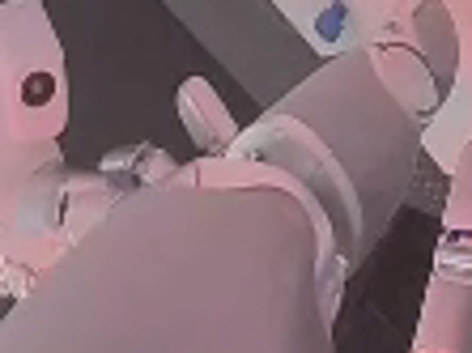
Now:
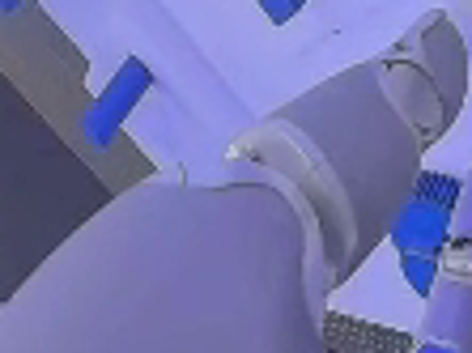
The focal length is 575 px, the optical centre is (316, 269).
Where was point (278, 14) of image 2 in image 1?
out of view
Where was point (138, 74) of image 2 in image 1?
out of view
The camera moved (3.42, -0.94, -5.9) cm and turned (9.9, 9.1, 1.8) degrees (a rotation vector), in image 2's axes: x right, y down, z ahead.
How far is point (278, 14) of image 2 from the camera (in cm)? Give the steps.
Same point in image 1: out of view, so can't triangulate
Depth by eye: about 13.6 cm
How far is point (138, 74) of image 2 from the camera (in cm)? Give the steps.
Same point in image 1: out of view, so can't triangulate
Depth by eye: about 25.7 cm
